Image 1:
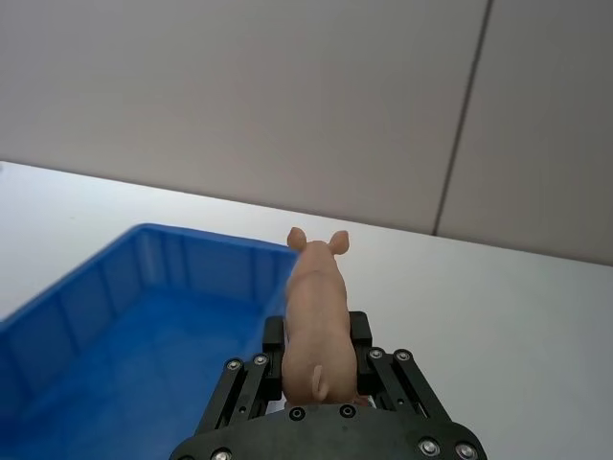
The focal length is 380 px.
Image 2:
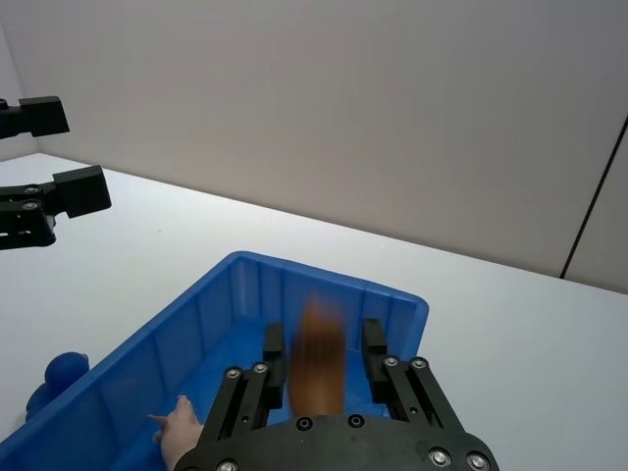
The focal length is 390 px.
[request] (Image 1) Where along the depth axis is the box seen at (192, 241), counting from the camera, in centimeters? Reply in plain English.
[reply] Looks like 37.3 cm.
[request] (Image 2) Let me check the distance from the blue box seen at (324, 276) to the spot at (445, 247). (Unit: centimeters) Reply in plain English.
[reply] Best guess: 25.8 cm.
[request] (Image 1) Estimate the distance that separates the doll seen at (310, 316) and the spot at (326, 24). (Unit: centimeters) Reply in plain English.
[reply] About 43.3 cm apart.
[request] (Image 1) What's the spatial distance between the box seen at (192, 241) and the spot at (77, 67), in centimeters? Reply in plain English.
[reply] Close to 40.9 cm.
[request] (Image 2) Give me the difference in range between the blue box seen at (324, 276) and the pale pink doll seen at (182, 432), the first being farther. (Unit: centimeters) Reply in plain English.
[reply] Around 8.8 cm deeper.
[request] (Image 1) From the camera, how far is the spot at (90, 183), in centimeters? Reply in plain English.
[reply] The camera is 63.2 cm from the spot at (90, 183).
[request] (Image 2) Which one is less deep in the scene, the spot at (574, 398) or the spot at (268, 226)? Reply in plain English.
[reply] The spot at (574, 398) sits closer.
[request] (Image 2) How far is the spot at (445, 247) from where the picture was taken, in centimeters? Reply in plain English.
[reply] It's roughly 52.0 cm from the lens.
